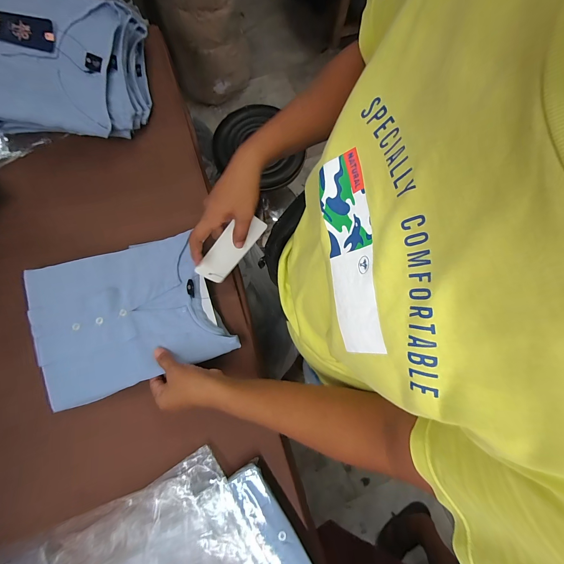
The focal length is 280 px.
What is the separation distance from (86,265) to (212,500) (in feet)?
1.259

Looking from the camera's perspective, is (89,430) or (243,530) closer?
(243,530)

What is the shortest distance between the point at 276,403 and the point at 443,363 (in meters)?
0.218

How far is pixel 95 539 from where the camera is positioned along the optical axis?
36.6 centimetres

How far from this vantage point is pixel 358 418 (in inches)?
11.63

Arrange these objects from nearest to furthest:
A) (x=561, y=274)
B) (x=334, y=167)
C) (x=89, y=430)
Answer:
(x=561, y=274) → (x=334, y=167) → (x=89, y=430)

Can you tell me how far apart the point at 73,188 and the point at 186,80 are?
115.5 centimetres

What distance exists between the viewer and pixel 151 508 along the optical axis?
371 millimetres

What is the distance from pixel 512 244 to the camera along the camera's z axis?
0.124 meters

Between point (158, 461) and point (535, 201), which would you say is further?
point (158, 461)

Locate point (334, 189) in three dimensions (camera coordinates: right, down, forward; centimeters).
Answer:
(4.2, -7.4, 22.5)

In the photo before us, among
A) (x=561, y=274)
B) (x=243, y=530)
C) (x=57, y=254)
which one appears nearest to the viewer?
(x=561, y=274)

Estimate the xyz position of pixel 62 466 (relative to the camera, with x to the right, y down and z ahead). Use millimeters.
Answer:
(-309, 260, 393)

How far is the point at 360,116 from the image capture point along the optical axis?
0.209 m

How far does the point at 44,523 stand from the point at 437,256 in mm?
550

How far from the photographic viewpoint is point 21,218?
1.622 ft

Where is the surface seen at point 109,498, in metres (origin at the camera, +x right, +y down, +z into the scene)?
(-0.226, 0.284, 0.366)

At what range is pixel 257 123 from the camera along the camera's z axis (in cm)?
95.4

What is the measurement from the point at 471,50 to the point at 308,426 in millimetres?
331

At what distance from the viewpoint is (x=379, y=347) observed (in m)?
0.181

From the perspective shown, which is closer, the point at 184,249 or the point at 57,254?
the point at 184,249

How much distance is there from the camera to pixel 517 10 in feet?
0.409

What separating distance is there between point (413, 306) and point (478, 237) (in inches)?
1.98
